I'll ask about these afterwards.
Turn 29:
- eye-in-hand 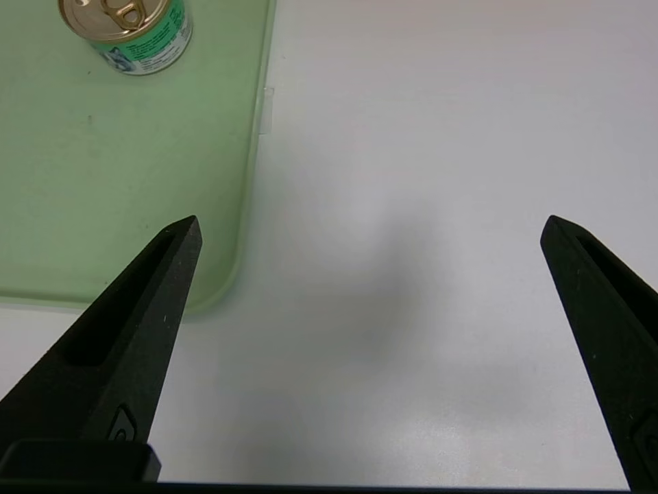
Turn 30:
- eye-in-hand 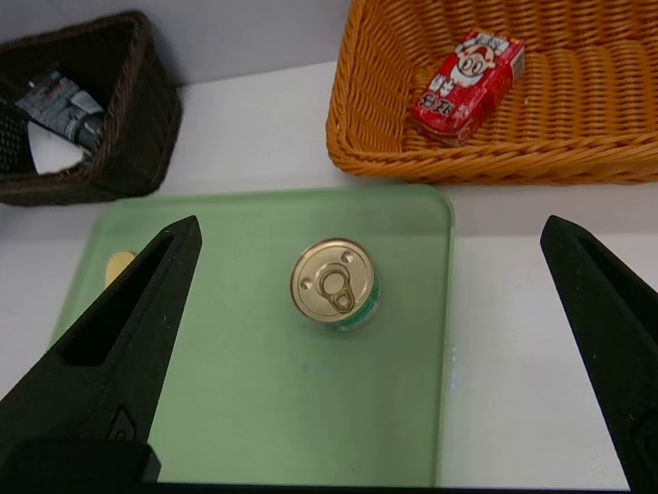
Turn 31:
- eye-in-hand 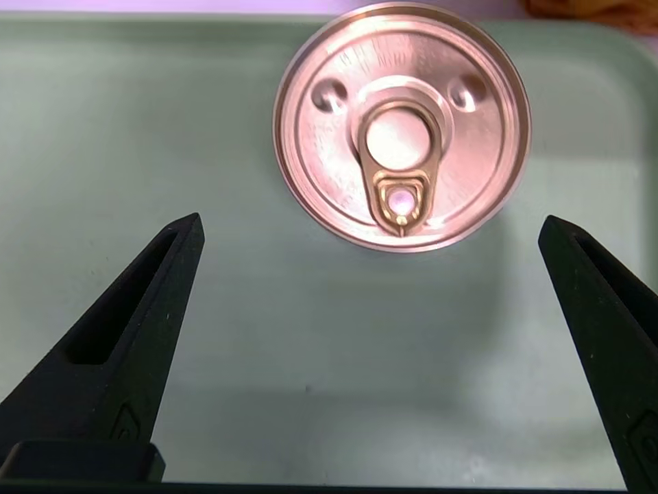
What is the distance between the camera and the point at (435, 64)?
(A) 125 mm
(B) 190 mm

(A)

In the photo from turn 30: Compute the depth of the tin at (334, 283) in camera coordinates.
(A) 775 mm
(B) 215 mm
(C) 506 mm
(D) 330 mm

(D)

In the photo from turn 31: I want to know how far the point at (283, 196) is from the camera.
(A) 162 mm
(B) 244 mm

(A)

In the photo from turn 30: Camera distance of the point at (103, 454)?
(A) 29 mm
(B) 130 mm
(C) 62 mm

(C)

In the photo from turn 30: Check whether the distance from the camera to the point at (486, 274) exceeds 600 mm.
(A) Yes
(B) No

(B)

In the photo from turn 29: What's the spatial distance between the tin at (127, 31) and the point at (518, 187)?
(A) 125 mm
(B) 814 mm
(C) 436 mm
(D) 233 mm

(D)

